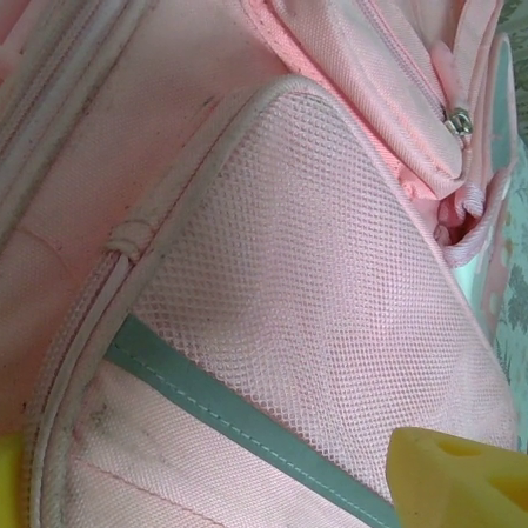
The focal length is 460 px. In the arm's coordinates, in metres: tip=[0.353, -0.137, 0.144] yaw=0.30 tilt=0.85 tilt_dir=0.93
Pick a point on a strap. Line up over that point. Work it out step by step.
Strap: at (136, 352)
Going straight down, the gripper lands at: (202, 445)
Offset right in the image ≈ -0.016 m
Offset up in the image ≈ 0.022 m
Image right, in the arm's axes = (cos(yaw), sin(yaw)) = (cos(0.30), sin(0.30)) = (0.955, 0.296)
Image up, in the arm's axes = (-sin(yaw), cos(yaw)) = (-0.296, 0.955)
Move = offset right × image right + offset up × image up = -0.016 × (0.955, 0.296) + 0.022 × (-0.296, 0.955) = (-0.022, 0.016) m
New position = tip + move = (0.353, -0.137) + (-0.022, 0.016) = (0.331, -0.121) m
Length of the move = √((-0.022)² + 0.016²) = 0.027 m
Lined up before the move (within 0.02 m)? 0.027 ≥ 0.02, so no
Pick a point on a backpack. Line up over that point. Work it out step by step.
Backpack: at (149, 235)
Going straight down, the gripper lands at: (202, 445)
Offset right in the image ≈ -0.013 m
Offset up in the image ≈ 0.044 m
Image right, in the arm's axes = (cos(yaw), sin(yaw)) = (cos(0.30), sin(0.30)) = (0.955, 0.296)
Image up, in the arm's axes = (-sin(yaw), cos(yaw)) = (-0.296, 0.955)
Move = offset right × image right + offset up × image up = -0.013 × (0.955, 0.296) + 0.044 × (-0.296, 0.955) = (-0.025, 0.038) m
New position = tip + move = (0.353, -0.137) + (-0.025, 0.038) = (0.328, -0.099) m
Length of the move = √((-0.025)² + 0.038²) = 0.045 m
Lined up before the move (within 0.02 m)? 0.045 ≥ 0.02, so no
